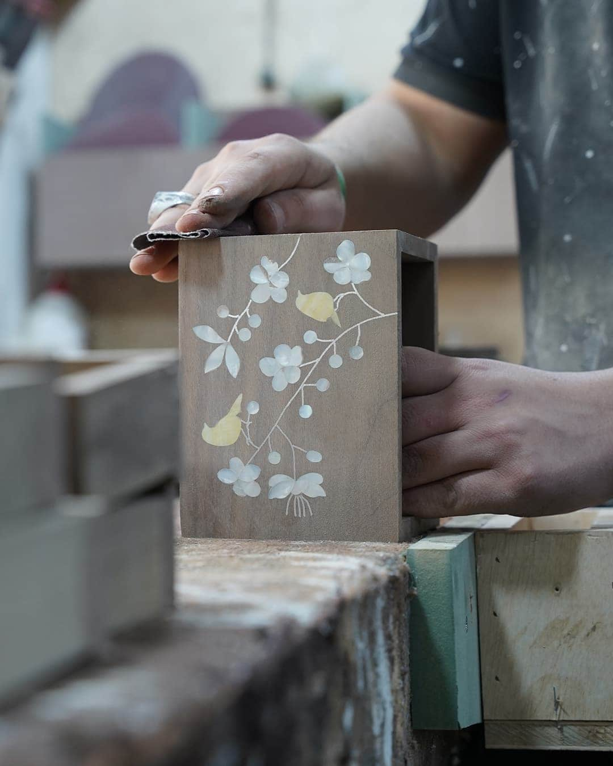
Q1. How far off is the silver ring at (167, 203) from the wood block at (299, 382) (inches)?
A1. Around 5.7 inches, point to point.

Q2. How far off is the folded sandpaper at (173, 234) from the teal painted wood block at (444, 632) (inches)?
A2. Around 9.3 inches, point to point.

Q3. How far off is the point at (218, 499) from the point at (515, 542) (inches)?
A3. Around 5.8 inches, point to point.

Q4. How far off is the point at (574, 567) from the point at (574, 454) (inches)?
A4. Around 2.2 inches, point to point.

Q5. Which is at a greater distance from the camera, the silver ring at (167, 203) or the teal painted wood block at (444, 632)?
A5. The silver ring, I'd say.

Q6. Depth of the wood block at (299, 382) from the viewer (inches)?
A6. About 26.3 inches from the camera.

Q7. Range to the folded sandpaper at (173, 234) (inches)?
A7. That's 26.9 inches.

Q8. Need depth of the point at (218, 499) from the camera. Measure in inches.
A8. I'd estimate 26.8 inches.

